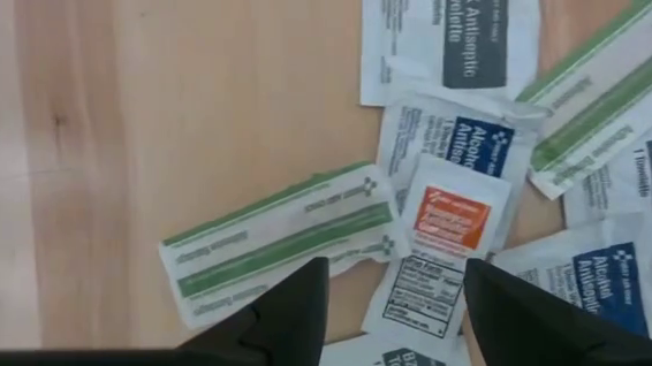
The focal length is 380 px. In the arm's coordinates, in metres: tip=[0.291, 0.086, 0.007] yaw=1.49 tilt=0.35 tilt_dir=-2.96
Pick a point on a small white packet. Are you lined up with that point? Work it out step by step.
Small white packet: at (457, 197)
Where the gripper would land: (397, 263)
Error right in the picture ~ 0.019 m
Error up in the picture ~ 0.022 m
Picture right, in the arm's axes = (cos(yaw), sin(yaw)) = (cos(1.49), sin(1.49)) = (0.081, 0.997)
Picture up, in the arm's axes = (-sin(yaw), cos(yaw)) = (-0.997, 0.081)
Move = error right * picture right + error up * picture up = 0.019 * (0.081, 0.997) + 0.022 * (-0.997, 0.081) = (-0.020, 0.021) m
New position = tip + move = (0.291, 0.086) + (-0.020, 0.021) = (0.271, 0.107) m
Distance to move = sqrt((-0.020)**2 + 0.021**2) = 0.029 m
Lined up (within 0.02 m)? 0.029 >= 0.02, so no
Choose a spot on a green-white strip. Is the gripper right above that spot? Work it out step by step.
Green-white strip: at (373, 216)
Where the gripper would land: (397, 263)
Error right in the picture ~ -0.007 m
Error up in the picture ~ 0.014 m
Picture right, in the arm's axes = (cos(yaw), sin(yaw)) = (cos(1.49), sin(1.49)) = (0.081, 0.997)
Picture up, in the arm's axes = (-sin(yaw), cos(yaw)) = (-0.997, 0.081)
Move = error right * picture right + error up * picture up = -0.007 * (0.081, 0.997) + 0.014 * (-0.997, 0.081) = (-0.015, -0.006) m
New position = tip + move = (0.291, 0.086) + (-0.015, -0.006) = (0.276, 0.080) m
Distance to move = sqrt((-0.015)**2 + (-0.006)**2) = 0.016 m
Lined up (within 0.02 m)? 0.016 < 0.02, so yes
